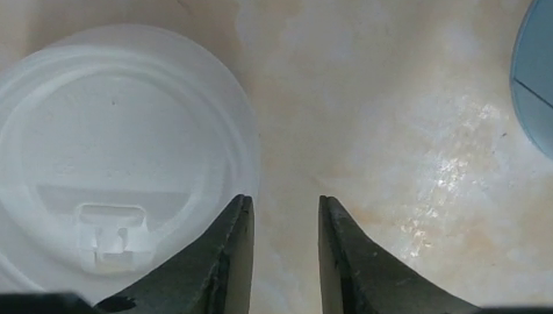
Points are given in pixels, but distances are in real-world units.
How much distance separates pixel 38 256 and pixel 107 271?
22mm

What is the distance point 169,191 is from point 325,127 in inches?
2.87

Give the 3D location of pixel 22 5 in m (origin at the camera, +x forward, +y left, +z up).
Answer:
(0.186, 0.095, 0.057)

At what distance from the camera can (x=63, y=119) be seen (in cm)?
15.0

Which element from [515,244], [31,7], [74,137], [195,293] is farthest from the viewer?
[515,244]

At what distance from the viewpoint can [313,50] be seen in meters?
0.190

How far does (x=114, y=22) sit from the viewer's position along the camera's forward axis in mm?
188

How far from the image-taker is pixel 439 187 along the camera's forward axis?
213mm

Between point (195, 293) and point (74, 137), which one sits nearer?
point (195, 293)

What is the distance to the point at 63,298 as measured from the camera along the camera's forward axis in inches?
1.38

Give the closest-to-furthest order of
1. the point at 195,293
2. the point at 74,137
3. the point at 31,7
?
the point at 195,293 → the point at 74,137 → the point at 31,7

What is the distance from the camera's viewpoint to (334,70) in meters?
0.193

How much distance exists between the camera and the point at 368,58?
0.190 metres

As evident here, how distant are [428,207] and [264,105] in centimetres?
8.4

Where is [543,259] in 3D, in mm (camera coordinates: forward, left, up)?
(227, -122, -47)

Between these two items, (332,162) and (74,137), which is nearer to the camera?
(74,137)

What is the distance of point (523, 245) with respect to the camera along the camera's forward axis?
0.225 metres

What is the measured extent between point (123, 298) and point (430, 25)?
15.1cm

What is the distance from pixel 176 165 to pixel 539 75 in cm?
12.6

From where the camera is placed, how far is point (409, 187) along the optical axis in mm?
214

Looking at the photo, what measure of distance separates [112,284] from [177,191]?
4.2 cm

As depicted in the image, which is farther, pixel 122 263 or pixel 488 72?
pixel 488 72

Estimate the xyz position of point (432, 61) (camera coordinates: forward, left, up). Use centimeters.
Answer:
(19.0, -6.0, 3.7)
